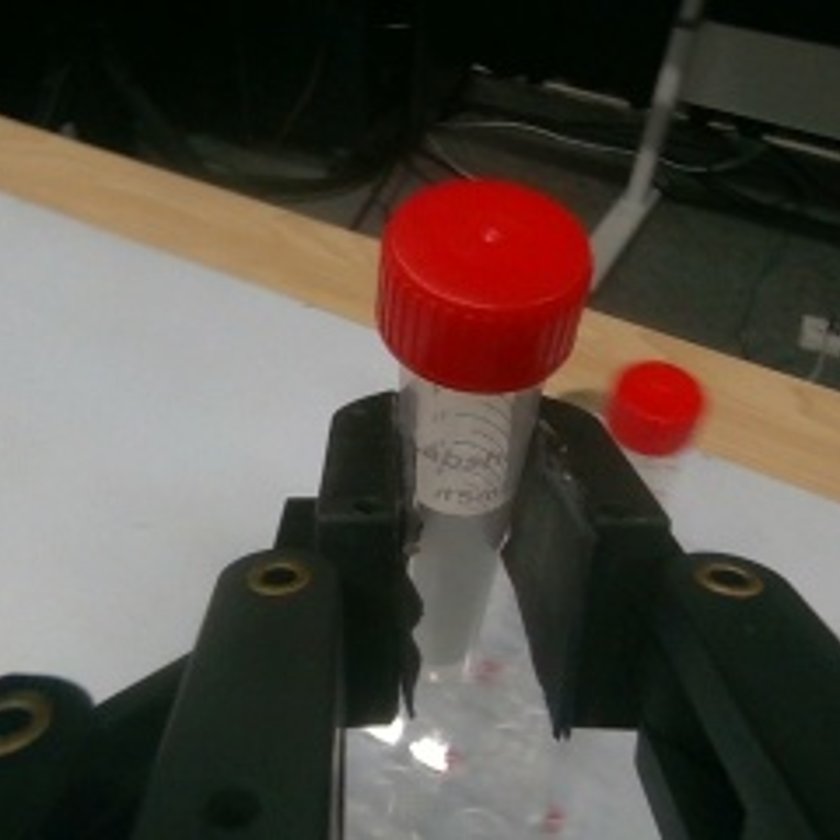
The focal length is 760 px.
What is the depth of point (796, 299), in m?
1.430
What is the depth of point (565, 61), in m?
1.955
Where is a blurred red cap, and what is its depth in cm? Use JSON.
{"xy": [656, 407], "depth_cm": 16.2}
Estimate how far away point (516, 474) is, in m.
0.085
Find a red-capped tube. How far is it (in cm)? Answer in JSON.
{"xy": [467, 435], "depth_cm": 7.4}
